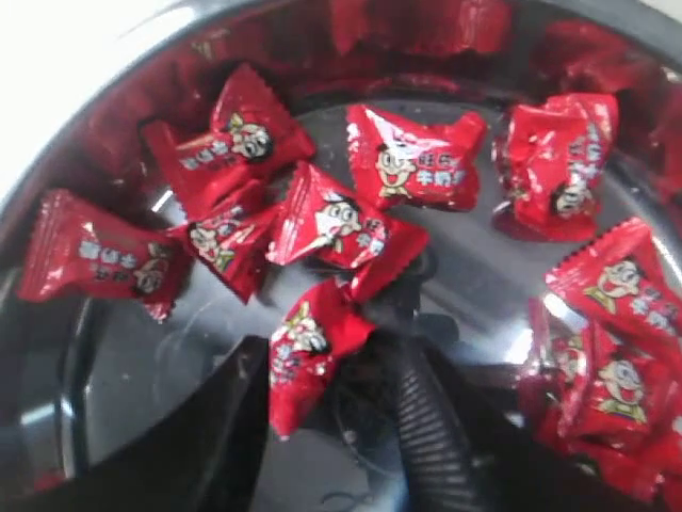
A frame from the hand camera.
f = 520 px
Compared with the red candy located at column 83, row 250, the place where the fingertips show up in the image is lower.
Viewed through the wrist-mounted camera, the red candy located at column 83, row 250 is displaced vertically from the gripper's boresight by 2.0 cm up.
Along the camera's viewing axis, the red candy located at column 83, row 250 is 13.8 cm out.
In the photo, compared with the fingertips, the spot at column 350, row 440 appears lower.
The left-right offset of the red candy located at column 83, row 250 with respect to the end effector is 6.6 cm to the left.
